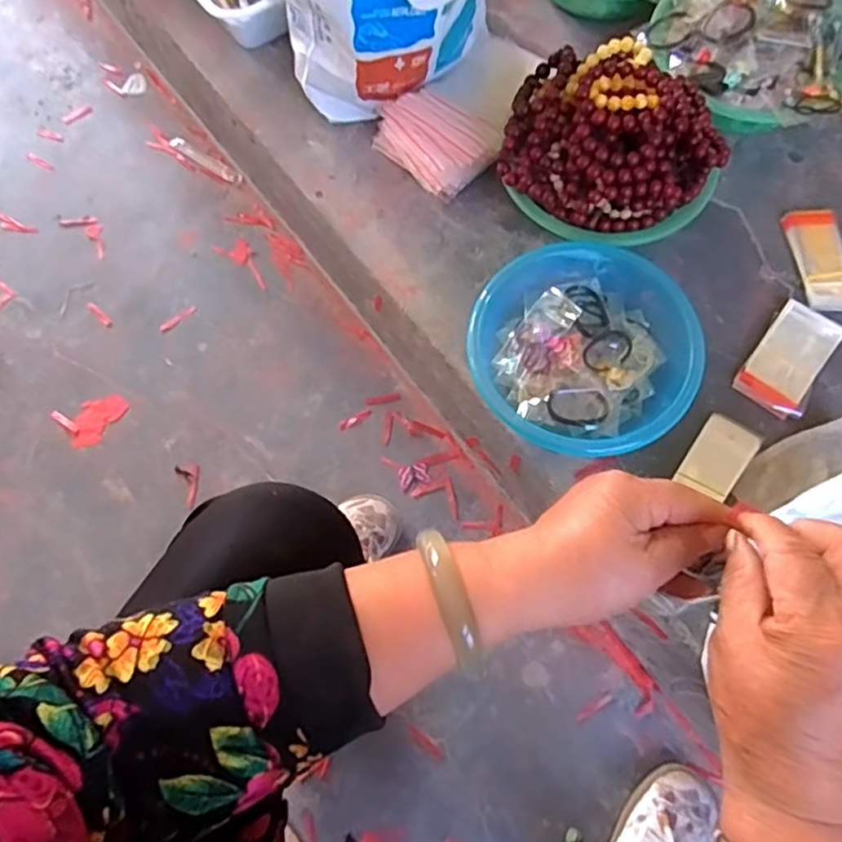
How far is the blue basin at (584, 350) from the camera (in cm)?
67.2
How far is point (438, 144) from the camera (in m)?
0.74
